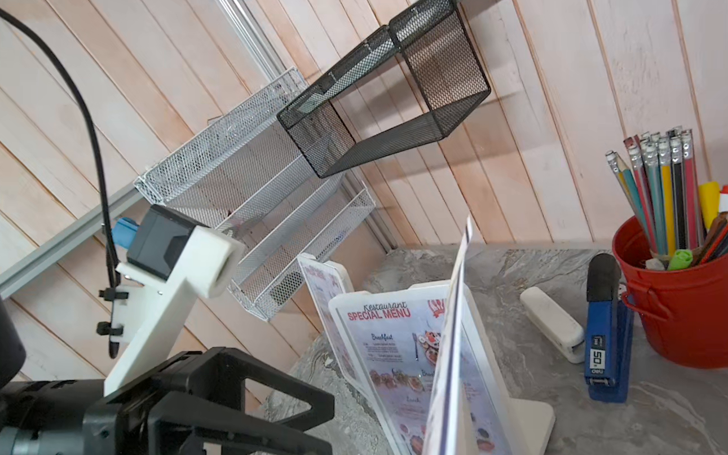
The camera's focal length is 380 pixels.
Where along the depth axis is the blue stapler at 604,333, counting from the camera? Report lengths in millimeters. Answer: about 374 millimetres
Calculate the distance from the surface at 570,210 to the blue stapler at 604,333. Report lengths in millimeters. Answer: about 250 millimetres
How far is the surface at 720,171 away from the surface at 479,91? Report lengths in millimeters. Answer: about 287 millimetres
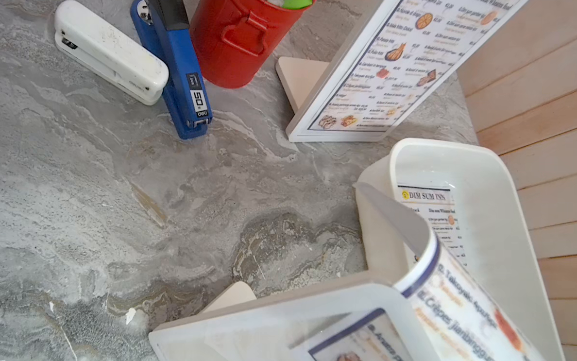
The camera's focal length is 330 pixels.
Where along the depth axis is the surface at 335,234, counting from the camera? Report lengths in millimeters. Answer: about 402 millimetres
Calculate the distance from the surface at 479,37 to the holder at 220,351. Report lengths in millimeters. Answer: about 375 millimetres
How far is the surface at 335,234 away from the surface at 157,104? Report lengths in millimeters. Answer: about 243 millimetres
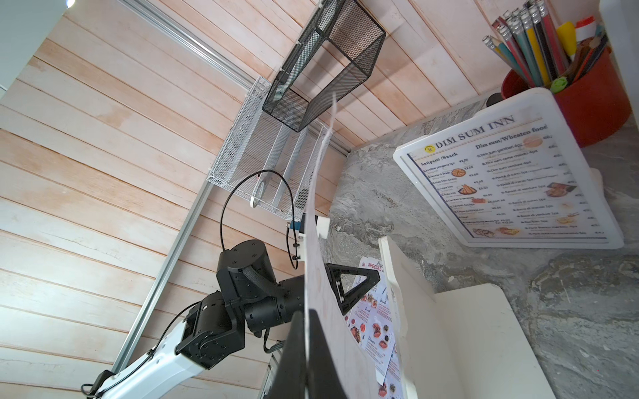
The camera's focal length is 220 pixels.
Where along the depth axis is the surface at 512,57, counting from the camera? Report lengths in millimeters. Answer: about 307 millimetres
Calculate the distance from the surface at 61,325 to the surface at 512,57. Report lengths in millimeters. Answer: about 1071 millimetres
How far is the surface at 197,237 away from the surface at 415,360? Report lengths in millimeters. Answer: about 678 millimetres
